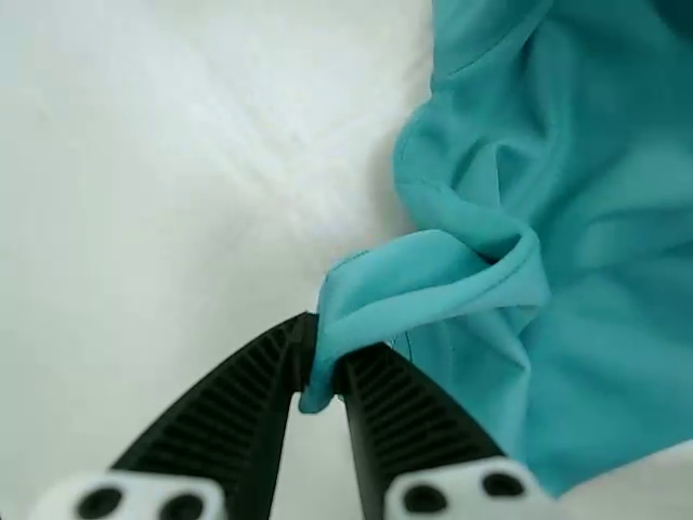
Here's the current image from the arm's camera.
**Question:** Can you tell me whether point 65,252 or point 276,53 is closer to the camera?
**Answer:** Point 276,53

**Question:** Can you tell me whether point 252,294 or point 277,382 is closer to the camera?
**Answer:** Point 277,382

**Question:** Can you tell me whether point 253,51 or point 603,481 is closer to the camera?
**Answer:** Point 603,481

**Question:** Work out how far point 456,102 is from the camera's viewpoint.
**Answer:** About 18.9 centimetres

**Question:** how far apart point 603,481 and point 252,294
**Answer:** About 17.8 centimetres

